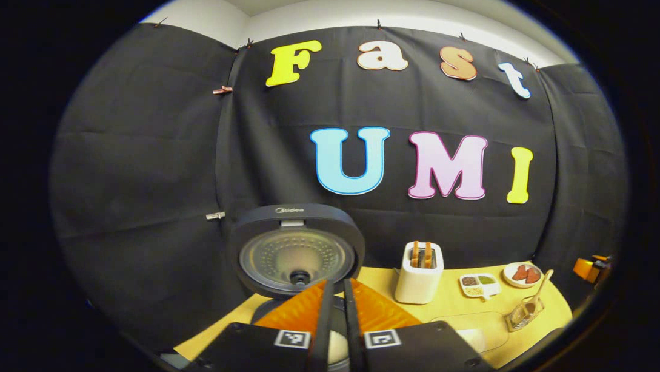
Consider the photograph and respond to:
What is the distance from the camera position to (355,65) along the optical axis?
2.482 feet

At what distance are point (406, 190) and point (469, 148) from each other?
35.9cm

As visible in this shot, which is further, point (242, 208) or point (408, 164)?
point (242, 208)

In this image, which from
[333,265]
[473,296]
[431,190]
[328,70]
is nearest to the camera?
[333,265]

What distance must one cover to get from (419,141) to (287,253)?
0.696 m

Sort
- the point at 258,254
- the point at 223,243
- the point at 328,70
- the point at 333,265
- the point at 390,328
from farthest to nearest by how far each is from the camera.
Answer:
the point at 223,243 > the point at 328,70 > the point at 333,265 > the point at 258,254 > the point at 390,328

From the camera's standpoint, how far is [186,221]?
2.219ft

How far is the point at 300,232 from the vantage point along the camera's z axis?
26.7cm

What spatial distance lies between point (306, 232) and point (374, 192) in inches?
22.02

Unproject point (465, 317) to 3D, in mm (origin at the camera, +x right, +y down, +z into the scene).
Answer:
(395, 438, 329)

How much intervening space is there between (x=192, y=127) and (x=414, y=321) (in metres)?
1.026

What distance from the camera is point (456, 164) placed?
683 millimetres

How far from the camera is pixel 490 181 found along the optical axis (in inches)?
25.25

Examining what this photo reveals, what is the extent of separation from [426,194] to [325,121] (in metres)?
0.558

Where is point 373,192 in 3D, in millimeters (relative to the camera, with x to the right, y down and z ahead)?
(180, 31, 783)

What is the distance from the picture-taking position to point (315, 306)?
9.3cm

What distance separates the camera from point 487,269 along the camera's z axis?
548 millimetres

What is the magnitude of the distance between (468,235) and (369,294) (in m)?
0.844

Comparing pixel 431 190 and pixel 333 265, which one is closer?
pixel 333 265

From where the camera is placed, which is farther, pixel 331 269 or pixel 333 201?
pixel 333 201

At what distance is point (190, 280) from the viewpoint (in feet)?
2.008

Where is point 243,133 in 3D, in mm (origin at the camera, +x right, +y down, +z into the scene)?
(-439, -307, 886)

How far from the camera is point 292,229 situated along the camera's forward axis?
25.3 cm
